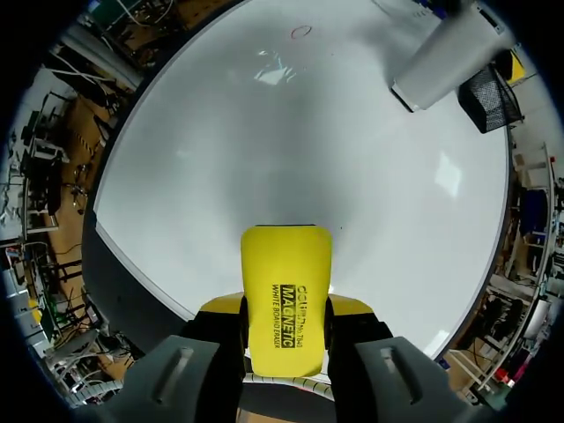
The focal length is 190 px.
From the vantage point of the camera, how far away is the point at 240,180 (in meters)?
0.16

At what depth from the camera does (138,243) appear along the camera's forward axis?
16.6 centimetres

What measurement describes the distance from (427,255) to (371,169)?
11.3 centimetres

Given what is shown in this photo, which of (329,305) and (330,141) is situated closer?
(329,305)

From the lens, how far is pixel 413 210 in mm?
155

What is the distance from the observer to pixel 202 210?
0.530ft

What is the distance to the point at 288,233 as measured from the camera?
0.294ft

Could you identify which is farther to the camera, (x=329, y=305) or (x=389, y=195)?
(x=389, y=195)

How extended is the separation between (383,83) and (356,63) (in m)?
0.04

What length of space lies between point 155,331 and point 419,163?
0.38m

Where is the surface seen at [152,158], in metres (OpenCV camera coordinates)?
(-0.152, -0.065, 0.162)

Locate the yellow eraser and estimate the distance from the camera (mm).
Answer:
[286, 274], 87 mm

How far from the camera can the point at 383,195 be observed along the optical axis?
15.6cm

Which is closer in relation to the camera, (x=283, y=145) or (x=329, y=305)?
(x=329, y=305)

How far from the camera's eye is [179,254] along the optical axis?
164mm

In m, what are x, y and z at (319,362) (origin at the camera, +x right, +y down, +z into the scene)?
(0.020, 0.090, 0.087)

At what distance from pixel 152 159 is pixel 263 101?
0.449 ft

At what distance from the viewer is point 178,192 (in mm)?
162
